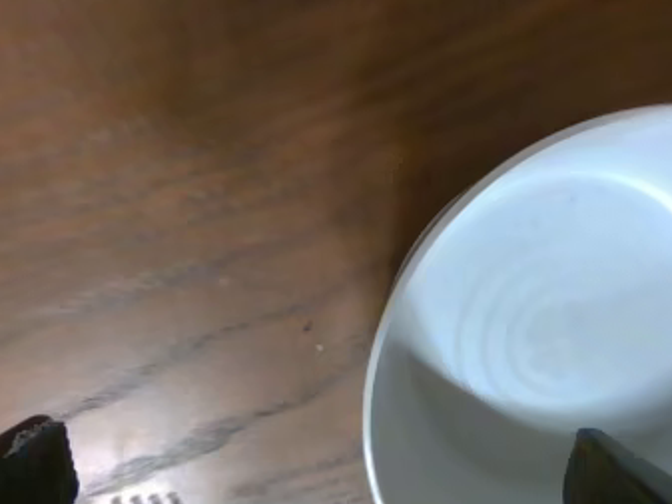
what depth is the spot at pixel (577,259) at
~6.9 in

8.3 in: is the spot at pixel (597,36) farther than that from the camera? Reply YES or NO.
NO

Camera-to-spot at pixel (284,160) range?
~6.4 in

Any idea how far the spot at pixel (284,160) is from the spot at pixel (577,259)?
~3.2 in

